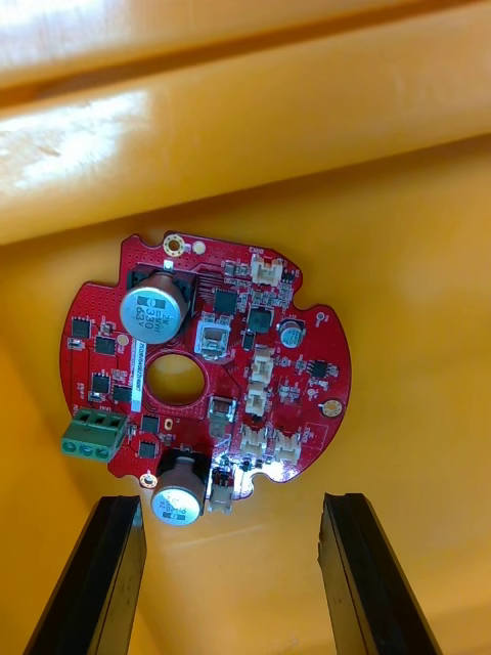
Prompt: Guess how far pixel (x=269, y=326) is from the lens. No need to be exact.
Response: 0.11 m.

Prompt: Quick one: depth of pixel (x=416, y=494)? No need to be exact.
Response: 0.17 m.

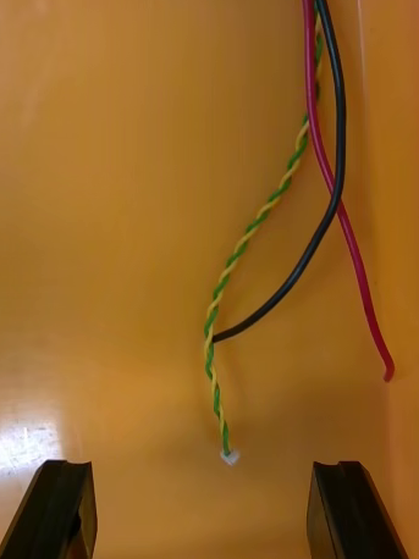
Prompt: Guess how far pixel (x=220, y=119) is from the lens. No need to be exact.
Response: 0.10 m.

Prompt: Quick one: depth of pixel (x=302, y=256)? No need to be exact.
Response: 0.11 m.

